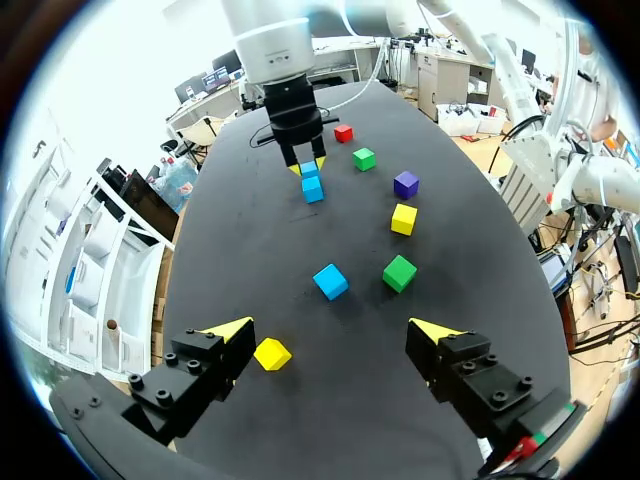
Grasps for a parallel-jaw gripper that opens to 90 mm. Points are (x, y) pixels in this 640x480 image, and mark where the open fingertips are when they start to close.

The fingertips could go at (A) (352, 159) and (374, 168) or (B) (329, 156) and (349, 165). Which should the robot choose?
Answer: A

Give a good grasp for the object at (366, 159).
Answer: [[348, 170], [380, 157]]

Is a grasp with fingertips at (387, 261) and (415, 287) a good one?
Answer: Yes

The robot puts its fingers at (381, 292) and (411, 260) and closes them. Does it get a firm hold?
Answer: Yes

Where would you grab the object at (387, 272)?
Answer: [[380, 300], [414, 254]]

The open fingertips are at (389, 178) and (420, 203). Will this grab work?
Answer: Yes

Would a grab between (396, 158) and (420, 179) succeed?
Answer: No

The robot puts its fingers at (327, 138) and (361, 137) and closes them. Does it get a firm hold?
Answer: Yes

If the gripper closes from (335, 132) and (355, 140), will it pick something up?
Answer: Yes

